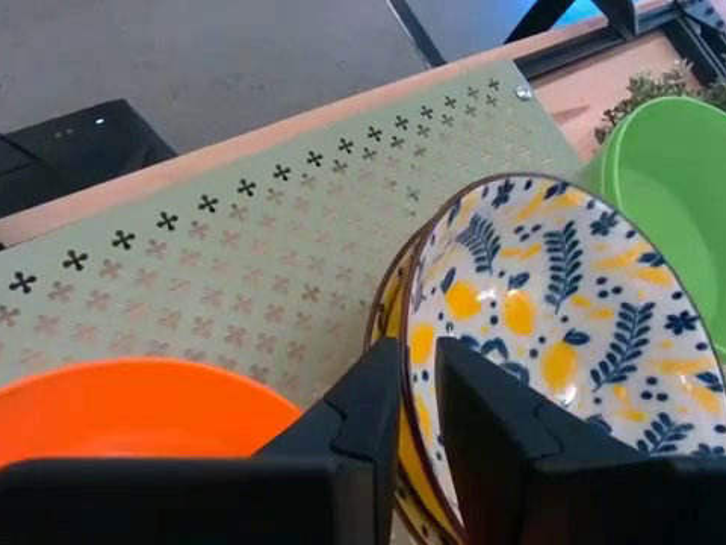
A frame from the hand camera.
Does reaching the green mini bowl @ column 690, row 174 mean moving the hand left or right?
Right, no doubt.
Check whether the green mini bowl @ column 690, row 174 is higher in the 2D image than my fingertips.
Yes.
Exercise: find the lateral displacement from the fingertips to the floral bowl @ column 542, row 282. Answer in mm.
Maybe 50mm right.
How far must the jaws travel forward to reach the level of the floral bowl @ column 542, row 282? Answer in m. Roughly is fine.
About 0.07m along the axis.
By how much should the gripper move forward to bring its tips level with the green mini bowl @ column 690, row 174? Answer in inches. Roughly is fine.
The green mini bowl @ column 690, row 174 is 6in ahead.
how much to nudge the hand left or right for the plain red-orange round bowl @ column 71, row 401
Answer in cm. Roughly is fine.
From here, 8cm left.
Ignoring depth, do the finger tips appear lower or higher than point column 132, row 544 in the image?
In the image, the finger tips appear higher than point column 132, row 544.
